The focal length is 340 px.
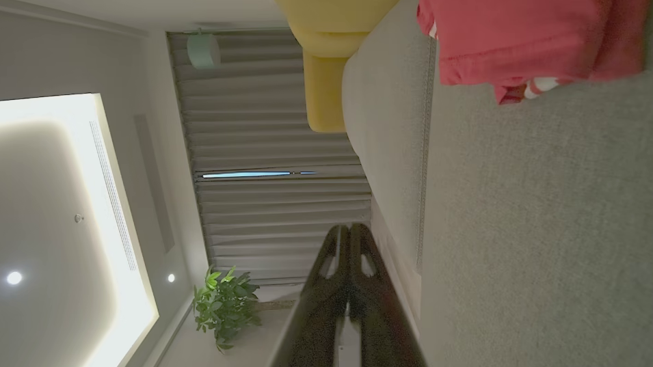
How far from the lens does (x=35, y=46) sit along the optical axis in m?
2.251

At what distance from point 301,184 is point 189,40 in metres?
1.754

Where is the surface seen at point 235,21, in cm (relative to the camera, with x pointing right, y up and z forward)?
(-76.4, 136.4, 297.4)

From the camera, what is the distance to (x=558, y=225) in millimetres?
155

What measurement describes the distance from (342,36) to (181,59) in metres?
2.567

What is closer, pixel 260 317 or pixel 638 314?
pixel 638 314

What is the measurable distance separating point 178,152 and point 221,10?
1.747 metres

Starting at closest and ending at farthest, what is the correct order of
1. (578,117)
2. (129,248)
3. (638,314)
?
(638,314) < (578,117) < (129,248)

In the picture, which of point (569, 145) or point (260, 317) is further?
point (260, 317)

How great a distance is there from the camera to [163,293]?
3.660m

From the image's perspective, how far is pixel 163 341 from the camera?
3436mm

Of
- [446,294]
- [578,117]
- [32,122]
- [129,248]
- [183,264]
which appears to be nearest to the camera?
[578,117]

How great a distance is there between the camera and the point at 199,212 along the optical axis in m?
3.966

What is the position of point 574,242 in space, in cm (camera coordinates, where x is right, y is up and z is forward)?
(11.4, -2.7, 14.5)

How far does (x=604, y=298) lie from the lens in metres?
0.128

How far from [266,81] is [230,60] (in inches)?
15.66

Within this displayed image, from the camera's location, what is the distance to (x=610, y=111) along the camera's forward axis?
128 mm

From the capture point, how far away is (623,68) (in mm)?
115

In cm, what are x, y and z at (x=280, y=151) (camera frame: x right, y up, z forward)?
(-51.0, 35.1, 379.3)

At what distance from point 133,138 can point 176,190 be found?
777 millimetres

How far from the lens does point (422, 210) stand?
1.936 ft

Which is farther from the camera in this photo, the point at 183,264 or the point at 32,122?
the point at 183,264

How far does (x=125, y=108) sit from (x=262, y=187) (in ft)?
4.930
